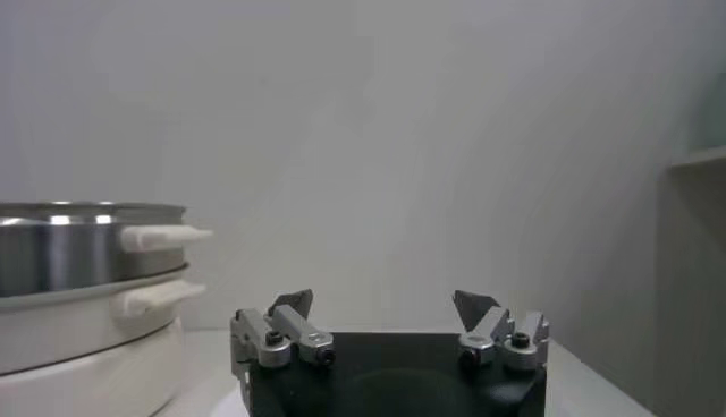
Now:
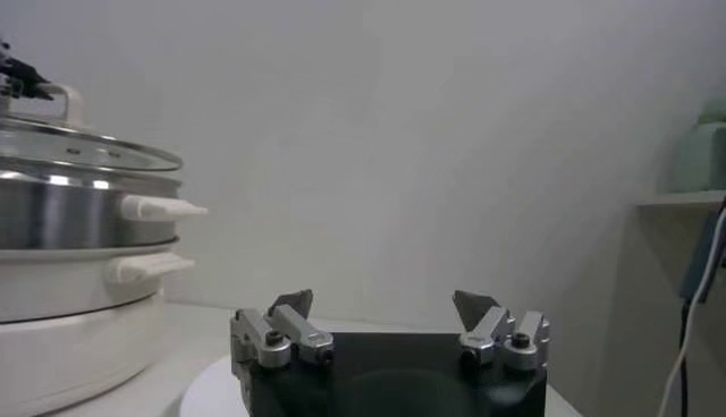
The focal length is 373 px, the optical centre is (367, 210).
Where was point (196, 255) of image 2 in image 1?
[216, 280]
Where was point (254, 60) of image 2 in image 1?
[249, 78]
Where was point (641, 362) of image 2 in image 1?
[699, 339]
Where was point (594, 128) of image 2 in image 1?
[610, 96]
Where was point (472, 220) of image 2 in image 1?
[491, 209]
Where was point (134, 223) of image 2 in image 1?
[138, 255]
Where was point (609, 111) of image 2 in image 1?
[623, 76]
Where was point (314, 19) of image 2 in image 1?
[303, 29]
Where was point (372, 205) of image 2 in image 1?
[385, 207]
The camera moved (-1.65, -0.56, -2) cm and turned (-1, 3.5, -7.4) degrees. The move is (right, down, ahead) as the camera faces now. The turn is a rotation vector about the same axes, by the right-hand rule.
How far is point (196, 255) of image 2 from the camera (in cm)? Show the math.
In image 1: (216, 280)
Lens distortion: small
Corrected for the turn = (216, 280) rotated by (1, -3.5, 7.4) degrees = (182, 253)
Shift in x = 182 - 196 = -14 px
Pixels from centre = 182 - 367 = -185 px
Depth = (focal length * move right - pixels from centre * move ahead) / shift = (373 * (-1.65) - (-185) * (-2)) / (-14) = (-615.45 - 370) / (-14) = -985.45 / (-14) = 70.4 cm
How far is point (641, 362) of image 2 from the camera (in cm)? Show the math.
In image 1: (699, 339)
Lens distortion: small
Corrected for the turn = (699, 339) rotated by (1, -3.5, 7.4) degrees = (641, 364)
Shift in y = 364 - 362 = 2 px, too small to triangulate
Depth by eye: about 73.4 cm
